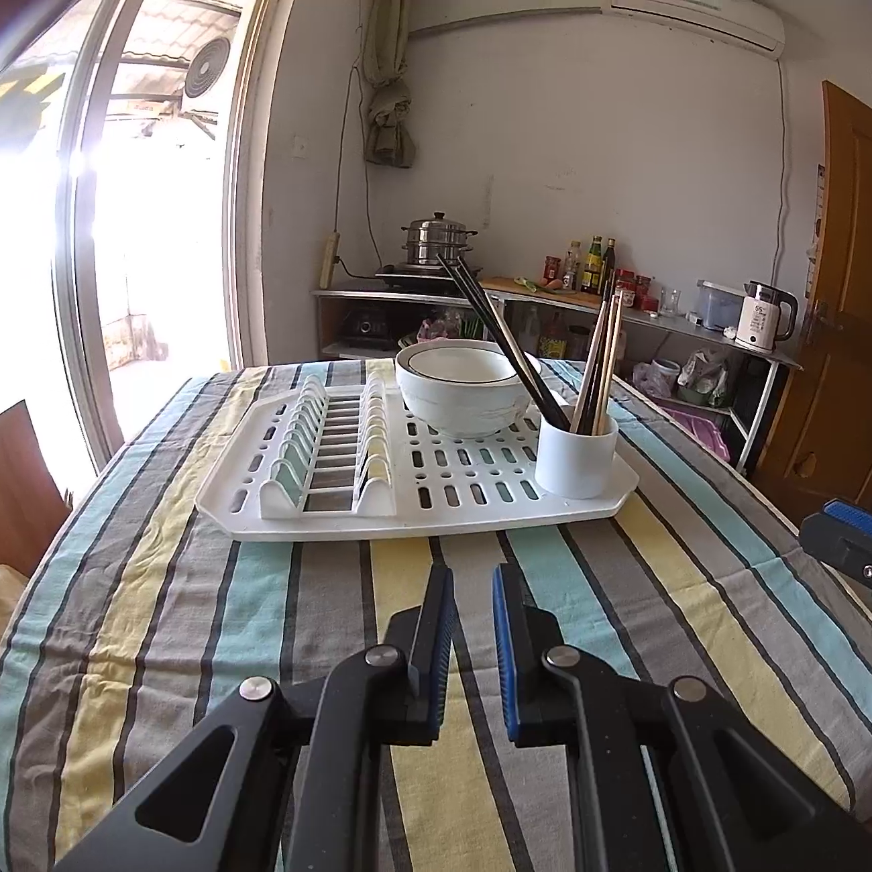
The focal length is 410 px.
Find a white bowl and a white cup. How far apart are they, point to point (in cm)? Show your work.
White bowl: pixel (461, 386), depth ≈ 36.7 cm
White cup: pixel (573, 467), depth ≈ 33.5 cm
Gap across the image ≈ 11.9 cm
Depth gap = 36.7 - 33.5 = 3.2 cm
Straight-line distance = √(gap across the image² + depth gap²) = √(11.9² + 3.2²) = 12.3 cm
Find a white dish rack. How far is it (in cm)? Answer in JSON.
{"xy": [319, 461], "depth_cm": 37.7}
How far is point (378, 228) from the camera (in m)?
1.67
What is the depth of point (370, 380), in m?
0.53
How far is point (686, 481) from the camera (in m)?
0.41
